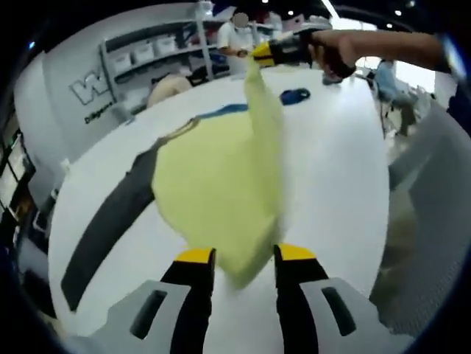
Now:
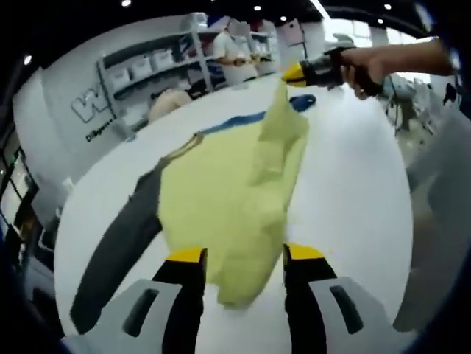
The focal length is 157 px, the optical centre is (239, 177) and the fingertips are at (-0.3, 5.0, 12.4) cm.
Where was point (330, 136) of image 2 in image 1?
[321, 129]
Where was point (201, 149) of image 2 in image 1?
[195, 132]
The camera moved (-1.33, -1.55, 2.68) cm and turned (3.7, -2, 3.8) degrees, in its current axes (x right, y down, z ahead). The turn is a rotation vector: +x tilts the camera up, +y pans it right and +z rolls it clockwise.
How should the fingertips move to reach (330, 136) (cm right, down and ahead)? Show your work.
Match in image 1: (321, 129)
Lens distortion: too large to triangulate
Estimated depth ≈ 26.7 cm
Right of the camera ≈ 18.0 cm
Down from the camera ≈ -8.3 cm
Offset = (right, down, depth) - fingertips = (18.0, -8.3, 26.7) - (-0.3, 5.0, 12.4) = (18.3, -13.3, 14.3) cm
If I closed now, would that point be between the fingertips? no
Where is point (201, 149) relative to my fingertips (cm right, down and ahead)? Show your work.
Match in image 1: (195, 132)
Lens distortion: small
Corrected for the turn = (195, 132) rotated by (-3.7, 2, -3.8) degrees = (199, 146)
Disparity in y = 146 - 149 = -3 px, too small to triangulate
Estimated depth ≈ 32.8 cm
Right of the camera ≈ -8.2 cm
Down from the camera ≈ -6.1 cm
Offset = (right, down, depth) - fingertips = (-8.2, -6.1, 32.8) - (-0.3, 5.0, 12.4) = (-7.9, -11.1, 20.4) cm
If I closed now, would that point be between the fingertips? no
